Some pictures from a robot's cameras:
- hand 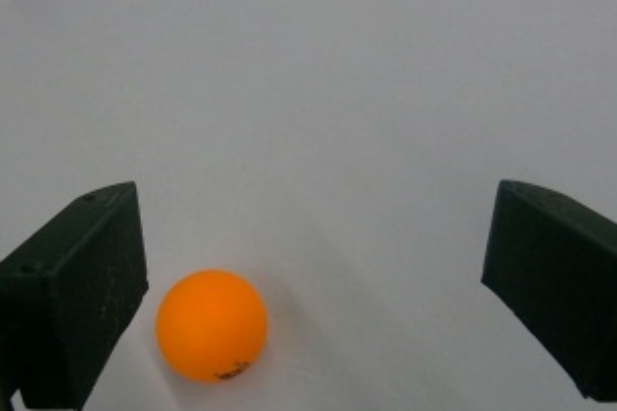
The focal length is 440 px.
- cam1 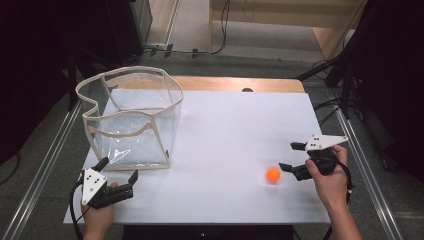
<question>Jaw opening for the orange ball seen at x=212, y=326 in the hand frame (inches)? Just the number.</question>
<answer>1.6</answer>
